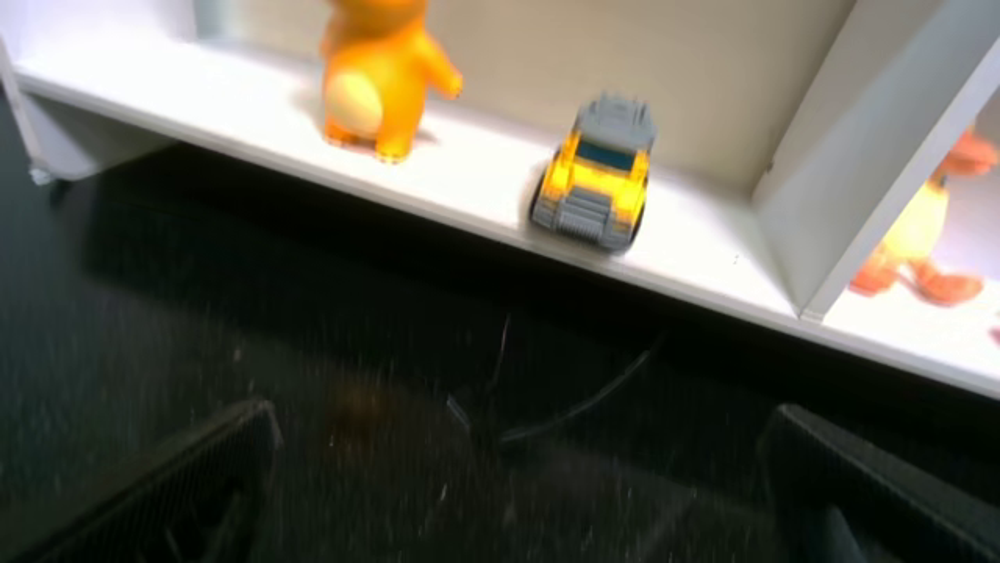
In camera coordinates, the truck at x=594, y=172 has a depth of 0.273 m.
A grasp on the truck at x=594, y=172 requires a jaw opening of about 0.054 m.
